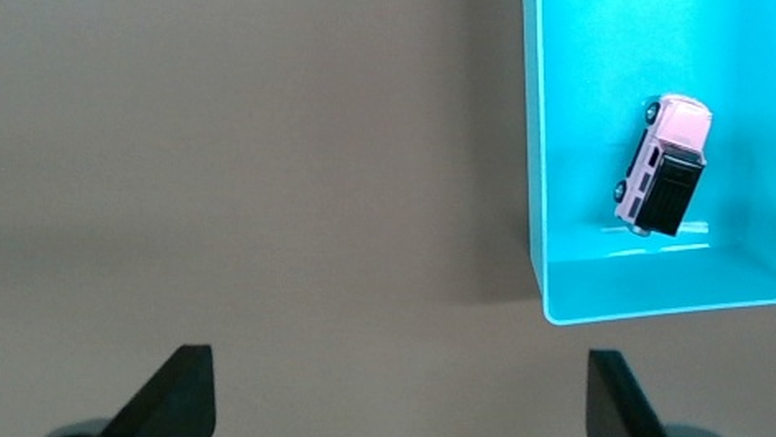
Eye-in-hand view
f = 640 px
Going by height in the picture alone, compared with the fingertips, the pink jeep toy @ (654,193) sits higher.
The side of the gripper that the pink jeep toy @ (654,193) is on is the right.
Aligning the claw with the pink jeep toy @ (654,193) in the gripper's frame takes 198 millimeters to the right and 42 millimeters down.
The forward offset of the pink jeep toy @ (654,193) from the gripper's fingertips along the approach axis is 398 millimeters.
